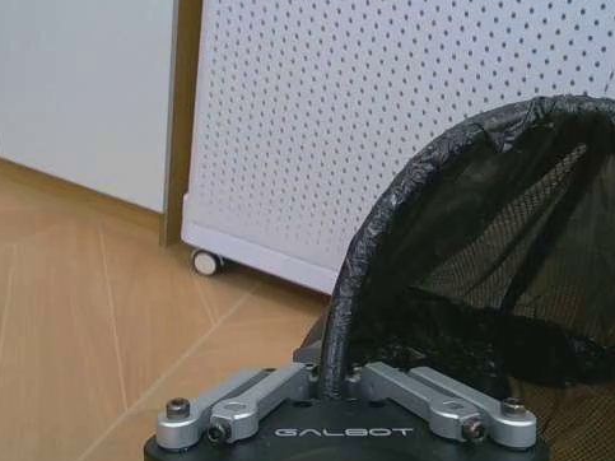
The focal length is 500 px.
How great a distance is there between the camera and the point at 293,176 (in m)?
0.740

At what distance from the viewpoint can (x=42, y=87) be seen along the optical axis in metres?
0.895

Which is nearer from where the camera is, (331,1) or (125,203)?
(331,1)

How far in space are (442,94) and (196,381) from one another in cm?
48.1

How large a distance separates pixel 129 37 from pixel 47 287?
0.412 m

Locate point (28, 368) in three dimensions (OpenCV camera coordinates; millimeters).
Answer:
(-349, 173, 618)

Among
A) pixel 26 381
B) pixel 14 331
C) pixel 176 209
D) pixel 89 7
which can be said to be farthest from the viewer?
pixel 176 209

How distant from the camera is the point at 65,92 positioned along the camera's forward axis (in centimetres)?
88.0

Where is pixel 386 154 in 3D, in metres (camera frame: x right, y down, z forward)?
(0.105, -0.101, 0.677)

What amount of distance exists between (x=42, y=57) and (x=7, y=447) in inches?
25.71

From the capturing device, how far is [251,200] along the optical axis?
78.2 centimetres

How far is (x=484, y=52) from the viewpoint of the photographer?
0.593 m

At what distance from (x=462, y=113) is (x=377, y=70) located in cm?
12.0

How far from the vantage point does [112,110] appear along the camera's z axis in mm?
857

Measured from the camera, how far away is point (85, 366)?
639 mm

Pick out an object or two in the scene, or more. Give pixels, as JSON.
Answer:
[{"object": "bin", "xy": [555, 298]}]

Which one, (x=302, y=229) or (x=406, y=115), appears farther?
(x=302, y=229)

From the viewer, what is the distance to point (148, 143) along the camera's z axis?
85.5 centimetres
